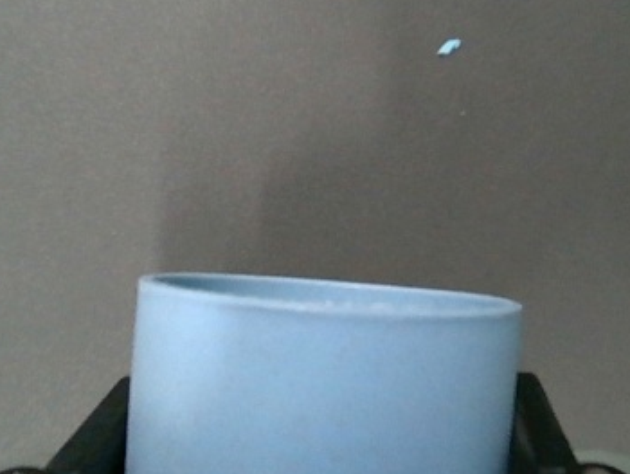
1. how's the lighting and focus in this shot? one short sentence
the lighting is fairly dim and the picture is a bit soft and grainy.
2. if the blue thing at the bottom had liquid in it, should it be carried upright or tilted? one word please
upright
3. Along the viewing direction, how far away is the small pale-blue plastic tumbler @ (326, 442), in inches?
About 4.3 inches.
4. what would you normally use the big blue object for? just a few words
holding drinks
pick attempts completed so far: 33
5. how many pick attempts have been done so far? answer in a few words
33 pick attempts
